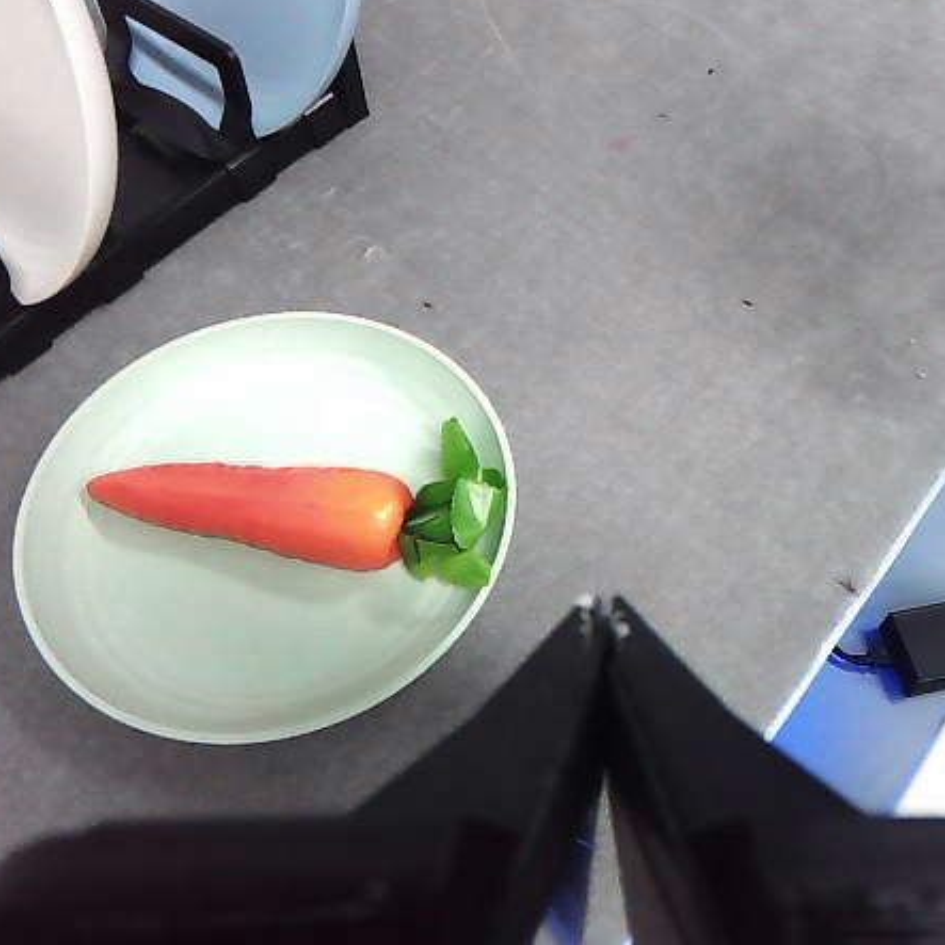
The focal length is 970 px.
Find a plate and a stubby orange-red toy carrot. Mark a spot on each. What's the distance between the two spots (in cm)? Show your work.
Plate: at (199, 641), depth ≈ 39.1 cm
Stubby orange-red toy carrot: at (333, 517), depth ≈ 38.2 cm
Difference across the image ≈ 7.5 cm
Depth difference = 39.1 − 38.2 = 0.9 cm
Straight-line distance = √(difference across the image² + depth difference²) = √(7.5² + 0.9²) = 7.6 cm
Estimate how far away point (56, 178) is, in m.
0.43
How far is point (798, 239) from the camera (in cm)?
51.8
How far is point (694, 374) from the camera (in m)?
0.47
